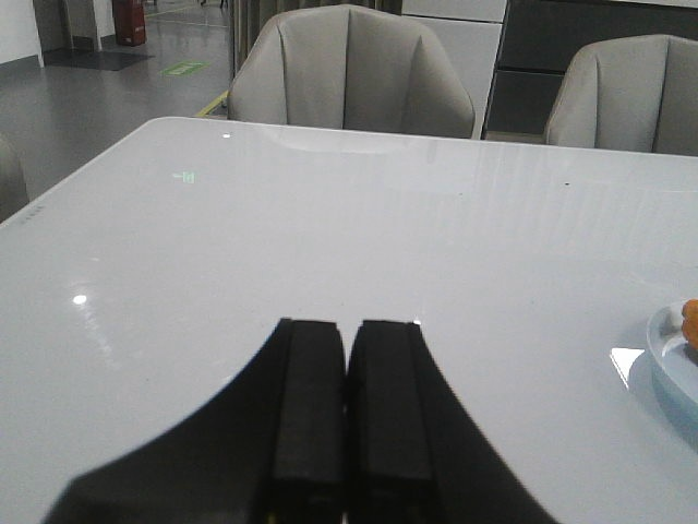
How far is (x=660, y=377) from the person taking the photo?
1.175 feet

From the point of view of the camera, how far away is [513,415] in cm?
33.6

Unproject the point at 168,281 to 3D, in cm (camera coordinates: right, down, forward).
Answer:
(-15.1, 3.6, 44.8)

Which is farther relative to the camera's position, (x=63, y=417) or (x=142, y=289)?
(x=142, y=289)

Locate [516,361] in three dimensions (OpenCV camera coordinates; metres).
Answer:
(0.119, 0.088, 0.383)

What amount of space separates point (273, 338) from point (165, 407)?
25.2 centimetres

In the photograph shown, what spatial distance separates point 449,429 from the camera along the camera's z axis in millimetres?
80

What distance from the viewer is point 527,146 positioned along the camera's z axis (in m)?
0.863

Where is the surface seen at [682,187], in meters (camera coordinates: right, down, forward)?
(0.453, -0.069, 0.736)

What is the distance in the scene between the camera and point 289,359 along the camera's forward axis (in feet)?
0.319

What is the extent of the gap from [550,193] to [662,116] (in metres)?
0.536

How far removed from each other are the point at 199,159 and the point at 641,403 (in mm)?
572

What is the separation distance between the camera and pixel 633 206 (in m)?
0.660

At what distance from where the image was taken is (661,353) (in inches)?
15.56

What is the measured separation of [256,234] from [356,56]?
0.714 meters

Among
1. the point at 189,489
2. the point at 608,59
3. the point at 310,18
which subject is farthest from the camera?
the point at 310,18

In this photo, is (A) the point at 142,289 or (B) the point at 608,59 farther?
(B) the point at 608,59

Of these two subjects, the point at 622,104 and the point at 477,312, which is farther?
the point at 622,104

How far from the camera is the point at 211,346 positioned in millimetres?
376

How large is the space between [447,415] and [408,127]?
3.501 ft

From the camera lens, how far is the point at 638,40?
103.9 cm

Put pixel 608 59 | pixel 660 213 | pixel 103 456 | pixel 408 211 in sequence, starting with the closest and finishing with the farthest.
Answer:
1. pixel 103 456
2. pixel 408 211
3. pixel 660 213
4. pixel 608 59

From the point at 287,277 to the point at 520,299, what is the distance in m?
0.201
